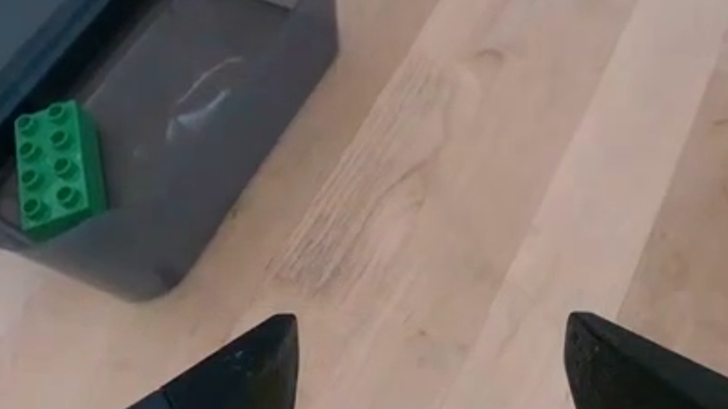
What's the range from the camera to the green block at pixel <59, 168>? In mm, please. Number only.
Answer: 268
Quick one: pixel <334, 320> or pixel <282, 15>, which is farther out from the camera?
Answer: pixel <282, 15>
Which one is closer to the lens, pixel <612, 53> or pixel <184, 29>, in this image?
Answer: pixel <612, 53>
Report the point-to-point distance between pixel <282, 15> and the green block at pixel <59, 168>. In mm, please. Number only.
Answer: 142
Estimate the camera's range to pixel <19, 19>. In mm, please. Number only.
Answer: 294
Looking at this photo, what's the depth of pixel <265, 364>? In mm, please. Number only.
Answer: 83
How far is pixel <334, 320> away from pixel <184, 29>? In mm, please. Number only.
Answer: 193
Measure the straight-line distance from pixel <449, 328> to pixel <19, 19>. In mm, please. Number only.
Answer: 253
